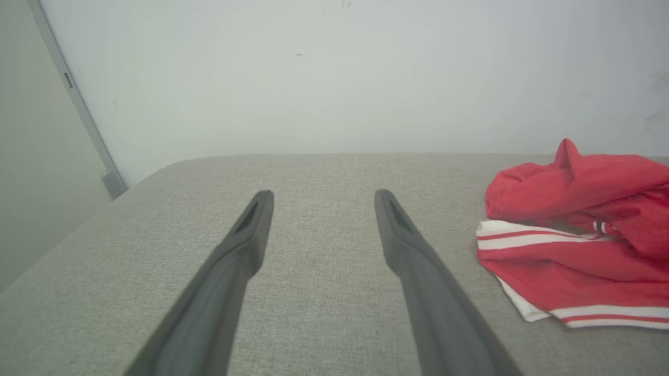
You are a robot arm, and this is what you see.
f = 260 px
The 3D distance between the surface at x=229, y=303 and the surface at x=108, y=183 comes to 949 mm.
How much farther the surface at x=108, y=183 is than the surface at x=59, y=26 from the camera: 185 mm.
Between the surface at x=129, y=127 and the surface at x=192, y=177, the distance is 450 mm.
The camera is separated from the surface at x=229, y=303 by 64 mm.
